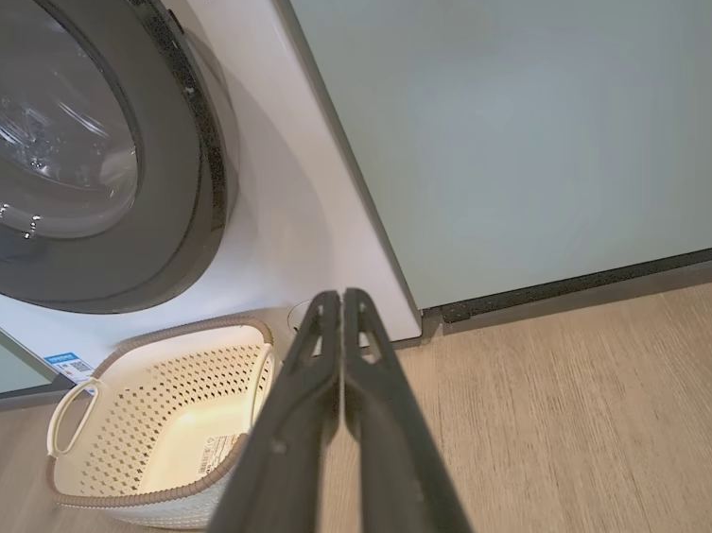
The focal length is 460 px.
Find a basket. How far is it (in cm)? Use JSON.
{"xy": [143, 464], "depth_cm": 65.0}
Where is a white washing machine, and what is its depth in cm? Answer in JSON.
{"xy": [26, 72], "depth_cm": 42.4}
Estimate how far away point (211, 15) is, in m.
0.36
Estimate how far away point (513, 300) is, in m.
0.58
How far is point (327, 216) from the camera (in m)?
0.49
